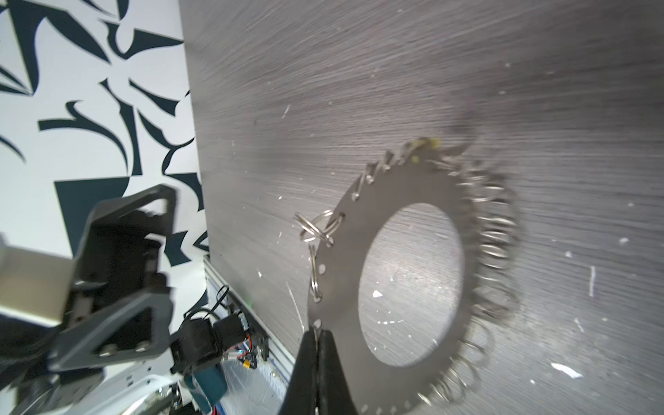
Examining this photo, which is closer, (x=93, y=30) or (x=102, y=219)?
(x=102, y=219)

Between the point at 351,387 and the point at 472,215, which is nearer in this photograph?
the point at 351,387

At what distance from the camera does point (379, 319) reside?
24.7 cm

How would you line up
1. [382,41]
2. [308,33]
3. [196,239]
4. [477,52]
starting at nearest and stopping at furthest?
[477,52] < [382,41] < [308,33] < [196,239]

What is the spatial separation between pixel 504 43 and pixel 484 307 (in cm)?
16.5

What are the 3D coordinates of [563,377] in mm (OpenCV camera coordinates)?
(153, 97, 144)

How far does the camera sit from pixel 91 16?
1.682 feet

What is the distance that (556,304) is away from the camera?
0.141 m

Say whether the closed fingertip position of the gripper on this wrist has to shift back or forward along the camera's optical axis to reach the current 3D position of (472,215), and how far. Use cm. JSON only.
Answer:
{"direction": "forward", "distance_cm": 7.3}

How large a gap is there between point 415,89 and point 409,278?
0.152 m

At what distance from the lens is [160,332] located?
0.586 ft

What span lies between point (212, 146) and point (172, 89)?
0.244 metres

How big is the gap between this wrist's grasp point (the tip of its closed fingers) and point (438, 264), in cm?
14.1

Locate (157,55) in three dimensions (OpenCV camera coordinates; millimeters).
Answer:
(-411, -375, 599)

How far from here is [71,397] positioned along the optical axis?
0.867 ft

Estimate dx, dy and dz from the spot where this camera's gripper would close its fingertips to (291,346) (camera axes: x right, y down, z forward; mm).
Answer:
(-43, 171, 309)

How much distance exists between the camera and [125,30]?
0.551 meters

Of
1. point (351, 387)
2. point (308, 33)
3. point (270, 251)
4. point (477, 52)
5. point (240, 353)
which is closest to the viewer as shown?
point (351, 387)

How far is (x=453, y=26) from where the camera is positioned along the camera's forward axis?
159 mm

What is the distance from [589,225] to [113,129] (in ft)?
2.654

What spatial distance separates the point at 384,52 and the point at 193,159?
2.159 ft

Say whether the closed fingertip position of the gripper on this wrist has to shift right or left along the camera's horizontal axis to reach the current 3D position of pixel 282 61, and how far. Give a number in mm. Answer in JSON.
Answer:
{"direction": "left", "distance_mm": 44}

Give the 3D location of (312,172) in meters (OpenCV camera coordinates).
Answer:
(-0.006, -0.044, 0.292)

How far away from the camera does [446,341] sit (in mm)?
195

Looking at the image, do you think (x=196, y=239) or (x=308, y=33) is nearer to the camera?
(x=308, y=33)

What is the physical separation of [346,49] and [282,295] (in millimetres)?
344

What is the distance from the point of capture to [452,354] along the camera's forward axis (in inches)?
7.61
